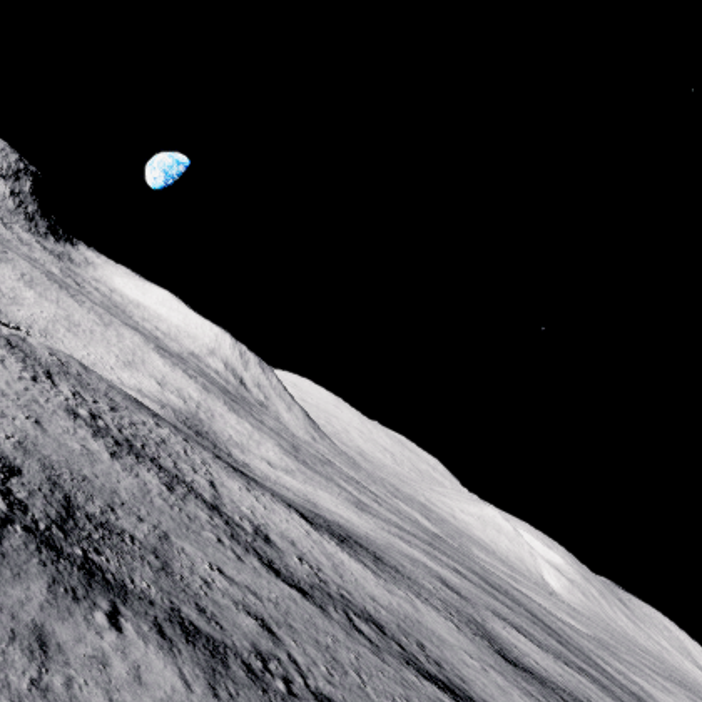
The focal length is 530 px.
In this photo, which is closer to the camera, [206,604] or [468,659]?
[206,604]

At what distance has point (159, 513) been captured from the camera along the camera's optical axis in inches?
1013

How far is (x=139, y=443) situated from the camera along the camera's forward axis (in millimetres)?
36173

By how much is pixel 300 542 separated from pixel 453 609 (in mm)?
22266

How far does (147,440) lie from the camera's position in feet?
127

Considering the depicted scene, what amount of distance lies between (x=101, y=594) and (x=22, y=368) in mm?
26060

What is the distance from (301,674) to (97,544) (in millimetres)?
7968

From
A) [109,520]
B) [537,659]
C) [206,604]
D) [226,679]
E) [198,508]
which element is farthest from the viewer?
[537,659]

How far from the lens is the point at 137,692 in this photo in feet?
38.7

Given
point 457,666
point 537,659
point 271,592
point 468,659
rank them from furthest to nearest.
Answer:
point 537,659 > point 468,659 > point 457,666 > point 271,592

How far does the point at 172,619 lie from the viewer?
16.0 meters

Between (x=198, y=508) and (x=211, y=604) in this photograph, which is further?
(x=198, y=508)

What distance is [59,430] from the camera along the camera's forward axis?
92.0 ft

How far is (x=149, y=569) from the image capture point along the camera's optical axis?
18.6 m

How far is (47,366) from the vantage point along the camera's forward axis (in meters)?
40.5

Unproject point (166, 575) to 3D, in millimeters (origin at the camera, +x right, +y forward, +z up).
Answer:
(-6559, 18969, -7888)

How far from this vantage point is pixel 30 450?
2285cm

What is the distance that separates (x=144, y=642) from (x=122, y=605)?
1.58 metres

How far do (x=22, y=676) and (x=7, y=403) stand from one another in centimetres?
2048

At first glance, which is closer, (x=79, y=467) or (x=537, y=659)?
(x=79, y=467)

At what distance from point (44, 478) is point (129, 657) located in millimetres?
10844

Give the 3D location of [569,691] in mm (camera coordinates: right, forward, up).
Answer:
(19292, 50308, -30303)

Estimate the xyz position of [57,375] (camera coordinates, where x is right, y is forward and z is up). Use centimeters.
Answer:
(-2246, 3995, -183)
